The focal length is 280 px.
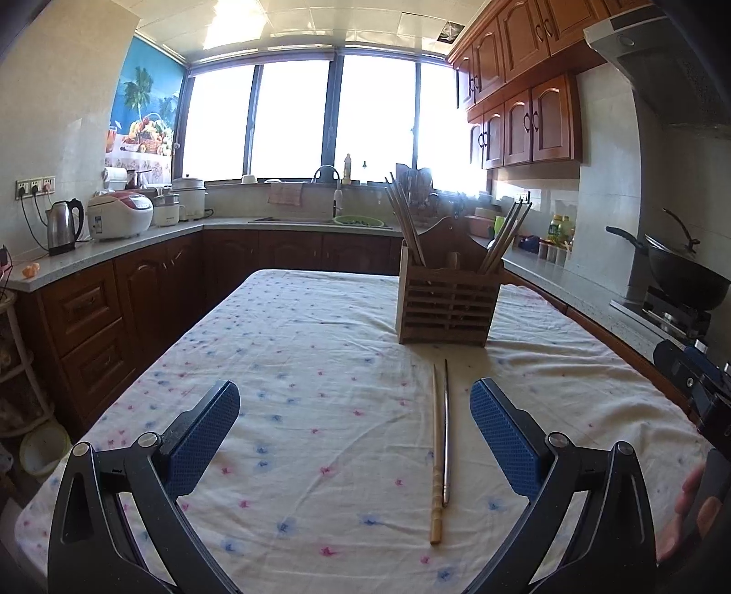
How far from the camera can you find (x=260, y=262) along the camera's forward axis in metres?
1.48

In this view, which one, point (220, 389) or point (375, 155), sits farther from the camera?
point (375, 155)

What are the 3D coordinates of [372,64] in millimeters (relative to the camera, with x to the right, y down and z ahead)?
(168, -1905, 1685)

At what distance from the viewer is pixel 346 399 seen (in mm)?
275

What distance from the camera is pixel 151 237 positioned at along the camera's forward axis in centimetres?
97.5

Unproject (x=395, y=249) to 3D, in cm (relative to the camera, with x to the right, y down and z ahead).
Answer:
(23.1, -26.7, 145.5)

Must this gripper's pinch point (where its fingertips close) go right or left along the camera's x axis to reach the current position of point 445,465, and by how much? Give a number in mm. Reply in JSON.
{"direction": "right", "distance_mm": 76}

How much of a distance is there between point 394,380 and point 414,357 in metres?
0.06

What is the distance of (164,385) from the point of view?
0.829ft

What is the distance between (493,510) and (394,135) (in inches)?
89.22

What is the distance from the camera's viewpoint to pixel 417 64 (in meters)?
1.66

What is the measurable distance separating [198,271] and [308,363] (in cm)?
137.6

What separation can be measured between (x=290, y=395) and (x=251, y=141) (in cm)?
223.8

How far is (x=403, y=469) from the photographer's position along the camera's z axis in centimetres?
19.3

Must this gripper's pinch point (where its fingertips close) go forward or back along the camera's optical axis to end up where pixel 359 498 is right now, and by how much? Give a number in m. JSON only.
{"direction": "forward", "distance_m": 0.035}

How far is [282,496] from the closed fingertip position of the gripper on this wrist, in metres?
0.12

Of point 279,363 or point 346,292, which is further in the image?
point 346,292

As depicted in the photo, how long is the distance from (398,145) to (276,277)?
5.822 ft

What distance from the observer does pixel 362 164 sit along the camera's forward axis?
1.90 meters

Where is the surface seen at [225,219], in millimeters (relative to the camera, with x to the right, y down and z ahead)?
(-837, -538, 1693)

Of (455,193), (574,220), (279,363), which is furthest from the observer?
(455,193)

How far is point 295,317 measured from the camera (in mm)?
458

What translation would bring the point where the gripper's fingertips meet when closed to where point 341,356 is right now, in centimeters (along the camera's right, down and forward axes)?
(-1.2, 3.6, 22.4)

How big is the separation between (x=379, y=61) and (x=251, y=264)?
1915mm

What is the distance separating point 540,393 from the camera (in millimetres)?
283

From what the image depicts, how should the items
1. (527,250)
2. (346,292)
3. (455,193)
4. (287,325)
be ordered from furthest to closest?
(455,193), (527,250), (346,292), (287,325)
